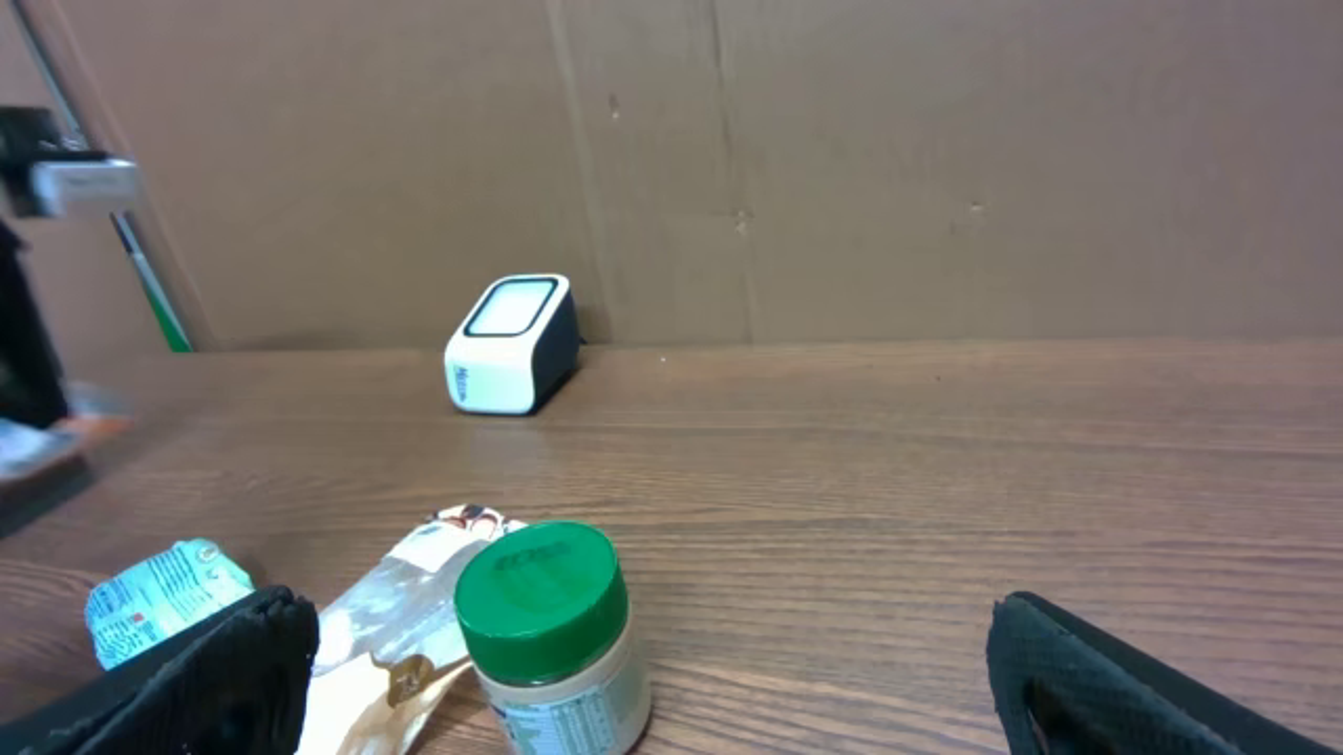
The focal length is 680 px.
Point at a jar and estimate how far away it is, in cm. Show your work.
Pixel: (542, 598)
Edges: (475, 664), (632, 625)
Span in pixels = √((632 − 475)² + (664 − 625)²) = 162 px
Real span ≈ 6.0 cm
Distance = focal length × real span ÷ span in pixels = 680 × 6.0 ÷ 162 = 25.2 cm
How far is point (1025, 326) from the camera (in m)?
0.565
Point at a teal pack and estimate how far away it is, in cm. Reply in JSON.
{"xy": [183, 584], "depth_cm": 38.0}
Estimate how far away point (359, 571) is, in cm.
42.4
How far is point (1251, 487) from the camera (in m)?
0.365
